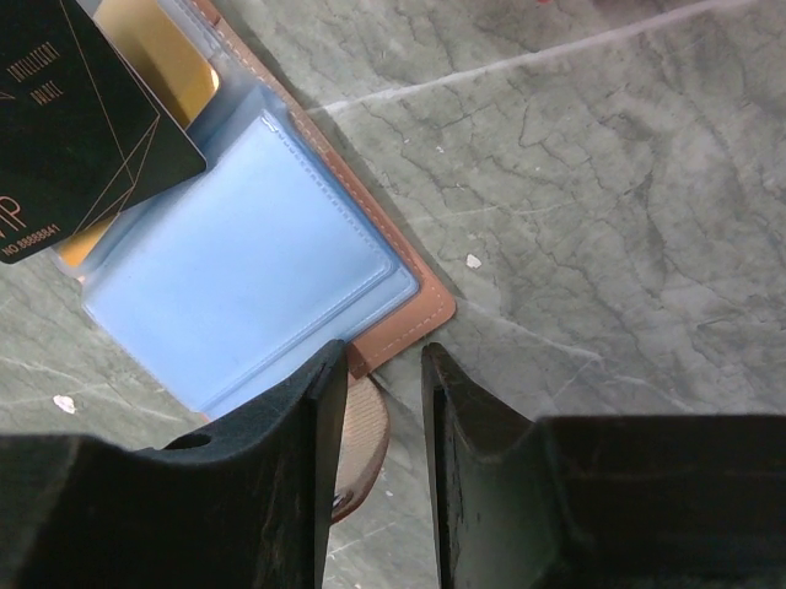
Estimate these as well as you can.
[request] Which half of the picture (left or right) would you mask so that the black VIP credit card at (91, 146) disappears?
1. left
2. right
[reply] 1
[request] With pixel x increasing to the right, is the image centre's x minus the gold card at (184, 80)'s x-coordinate negative or positive?
1. negative
2. positive
[reply] 2
[request] Which way, left or right, is the wrong direction to pan the camera to centre the black VIP credit card at (91, 146)?
1. left
2. right
[reply] 2
